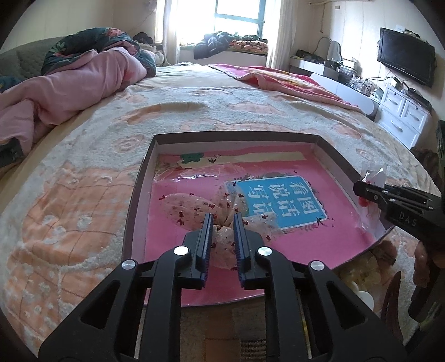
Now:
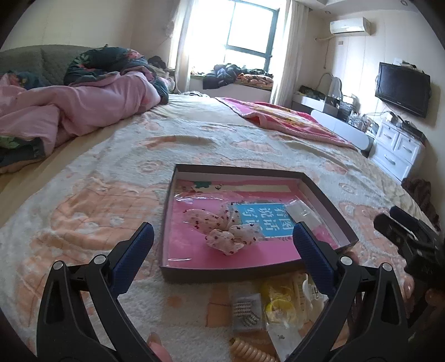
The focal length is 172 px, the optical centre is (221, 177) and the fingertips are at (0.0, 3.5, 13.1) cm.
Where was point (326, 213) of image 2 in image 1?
[351, 187]
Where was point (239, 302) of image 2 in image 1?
[249, 341]
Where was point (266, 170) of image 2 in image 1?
[272, 132]
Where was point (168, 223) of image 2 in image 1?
[143, 218]
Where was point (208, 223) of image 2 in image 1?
[199, 215]
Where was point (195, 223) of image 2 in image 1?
[179, 215]
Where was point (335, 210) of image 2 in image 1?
[361, 182]
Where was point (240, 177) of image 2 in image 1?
[240, 144]
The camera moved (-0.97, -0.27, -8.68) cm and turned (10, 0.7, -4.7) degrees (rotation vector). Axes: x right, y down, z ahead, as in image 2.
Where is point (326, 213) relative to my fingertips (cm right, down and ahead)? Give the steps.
Match in image 1: (351, 187)
Lens distortion: too large to triangulate
Depth ≈ 29.5 cm
Right of the camera ≈ 21.0 cm
Down from the camera ≈ 7.3 cm
Offset = (right, down, depth) − fingertips = (21.0, 7.3, 29.5) − (0.0, 3.5, 13.1) = (21.0, 3.8, 16.4) cm
Between the fingers? no
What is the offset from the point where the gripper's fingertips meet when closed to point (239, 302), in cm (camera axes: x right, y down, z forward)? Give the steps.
Match in image 1: (249, 341)
Lens distortion: too large to triangulate
Depth ≈ 14.0 cm
Right of the camera ≈ 1.8 cm
Down from the camera ≈ 12.7 cm
Offset = (right, down, depth) − fingertips = (1.8, 12.7, 14.0) − (0.0, 3.5, 13.1) = (1.8, 9.2, 0.9) cm
Between the fingers? no
